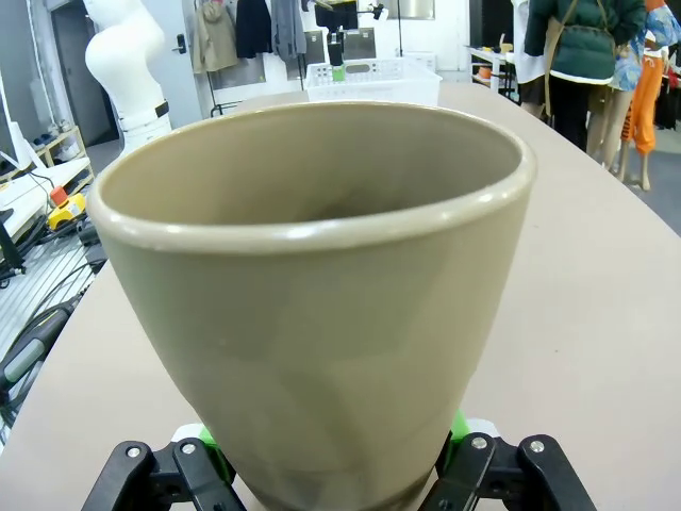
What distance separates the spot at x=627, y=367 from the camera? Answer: 19.2 centimetres from the camera.
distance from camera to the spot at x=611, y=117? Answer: It's 156.8 centimetres away.
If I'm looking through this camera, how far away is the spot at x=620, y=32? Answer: That's 119.3 centimetres.
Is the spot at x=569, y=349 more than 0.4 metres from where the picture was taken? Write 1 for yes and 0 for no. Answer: 0
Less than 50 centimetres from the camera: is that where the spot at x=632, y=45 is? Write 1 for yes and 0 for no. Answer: 0
